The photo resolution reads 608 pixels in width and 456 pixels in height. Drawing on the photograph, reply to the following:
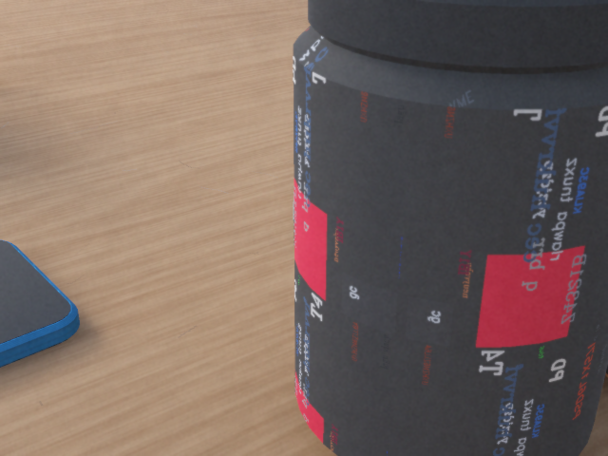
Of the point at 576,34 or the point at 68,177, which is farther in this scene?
the point at 68,177

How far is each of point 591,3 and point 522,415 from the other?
0.304ft

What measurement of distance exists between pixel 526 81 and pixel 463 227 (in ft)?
0.101

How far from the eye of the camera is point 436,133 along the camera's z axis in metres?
0.148

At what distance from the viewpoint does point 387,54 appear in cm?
15.0

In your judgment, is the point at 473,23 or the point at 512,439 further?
the point at 512,439

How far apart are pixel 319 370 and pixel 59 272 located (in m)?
0.139

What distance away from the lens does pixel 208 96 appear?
0.478 m

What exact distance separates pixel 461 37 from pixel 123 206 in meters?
0.230

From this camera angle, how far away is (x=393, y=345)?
0.174 metres

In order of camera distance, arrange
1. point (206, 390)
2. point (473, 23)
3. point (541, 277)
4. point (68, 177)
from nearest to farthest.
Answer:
1. point (473, 23)
2. point (541, 277)
3. point (206, 390)
4. point (68, 177)

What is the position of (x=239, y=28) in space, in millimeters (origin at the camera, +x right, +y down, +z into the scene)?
(-52, -163, 631)

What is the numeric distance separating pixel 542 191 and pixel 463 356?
42 millimetres

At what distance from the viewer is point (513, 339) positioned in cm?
16.8

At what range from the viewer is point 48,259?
302 mm

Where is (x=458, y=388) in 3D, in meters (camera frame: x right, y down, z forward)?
(0.035, 0.036, 0.174)

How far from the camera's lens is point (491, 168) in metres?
0.149

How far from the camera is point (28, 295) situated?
0.868 ft

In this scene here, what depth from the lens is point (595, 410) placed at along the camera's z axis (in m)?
0.201

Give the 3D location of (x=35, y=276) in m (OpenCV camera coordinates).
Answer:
(-0.095, 0.017, 0.275)

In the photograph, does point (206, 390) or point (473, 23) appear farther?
point (206, 390)

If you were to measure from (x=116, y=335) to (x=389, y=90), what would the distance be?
148 millimetres

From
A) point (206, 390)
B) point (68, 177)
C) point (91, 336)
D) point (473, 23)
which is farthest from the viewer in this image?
point (68, 177)
